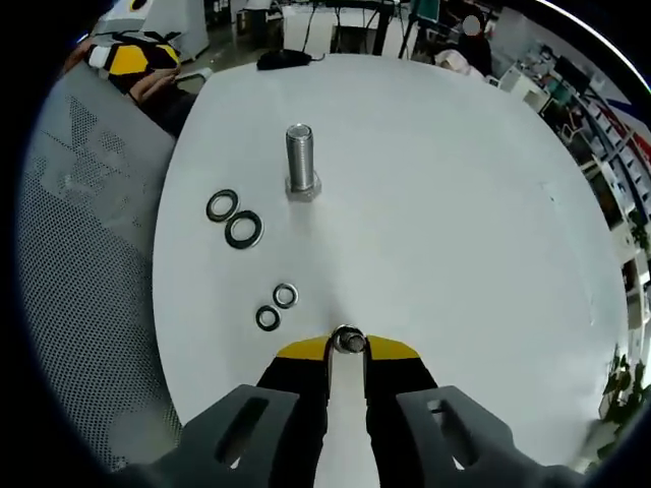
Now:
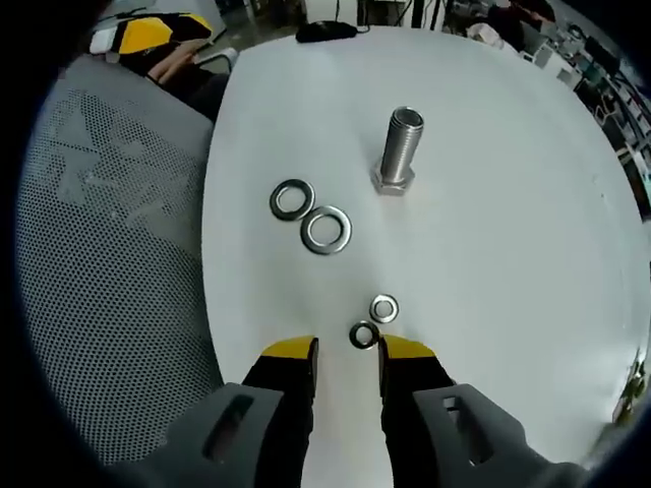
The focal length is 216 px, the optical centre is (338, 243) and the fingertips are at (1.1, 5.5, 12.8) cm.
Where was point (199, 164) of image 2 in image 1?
[160, 175]
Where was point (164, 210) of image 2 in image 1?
[126, 212]
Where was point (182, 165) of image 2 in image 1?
[146, 174]
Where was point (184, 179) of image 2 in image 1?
[146, 187]
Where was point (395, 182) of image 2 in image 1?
[302, 189]
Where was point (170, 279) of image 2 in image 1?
[127, 279]
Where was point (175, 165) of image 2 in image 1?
[140, 173]
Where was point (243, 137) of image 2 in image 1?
[196, 155]
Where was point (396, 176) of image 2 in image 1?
[302, 183]
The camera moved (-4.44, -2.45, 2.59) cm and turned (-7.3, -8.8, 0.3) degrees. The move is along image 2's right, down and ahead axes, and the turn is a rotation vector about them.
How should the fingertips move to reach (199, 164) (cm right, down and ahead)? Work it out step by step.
Match in image 1: (160, 175)
Lens distortion: too large to triangulate
Estimated depth: about 19.2 cm
Right of the camera: about -15.4 cm
Down from the camera: about -8.8 cm
From the fingertips = (right, down, depth) - fingertips = (-15.4, -8.8, 19.2) - (1.1, 5.5, 12.8) = (-16.5, -14.3, 6.4) cm
Would closing now pinch that exact spot? no
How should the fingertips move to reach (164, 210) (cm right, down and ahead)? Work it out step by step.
Match in image 1: (126, 212)
Lens distortion: too large to triangulate
Estimated depth: about 14.7 cm
Right of the camera: about -15.8 cm
Down from the camera: about -3.0 cm
From the fingertips = (right, down, depth) - fingertips = (-15.8, -3.0, 14.7) - (1.1, 5.5, 12.8) = (-16.9, -8.5, 1.9) cm
Would closing now pinch that exact spot? no
